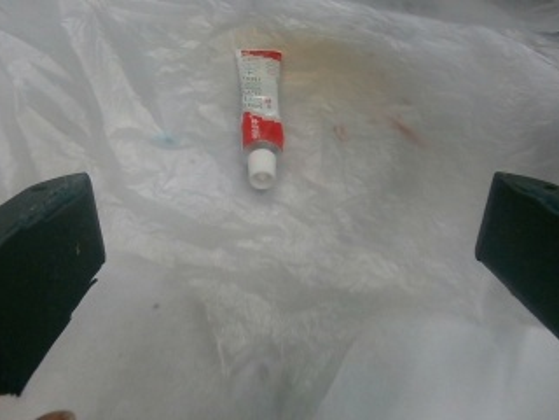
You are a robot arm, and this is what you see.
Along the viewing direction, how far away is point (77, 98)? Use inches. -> 8.6 in
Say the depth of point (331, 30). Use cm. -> 31.1 cm
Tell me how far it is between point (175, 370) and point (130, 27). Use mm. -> 238 mm
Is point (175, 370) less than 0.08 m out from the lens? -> No
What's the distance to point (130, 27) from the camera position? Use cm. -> 26.6 cm
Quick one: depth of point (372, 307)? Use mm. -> 169 mm
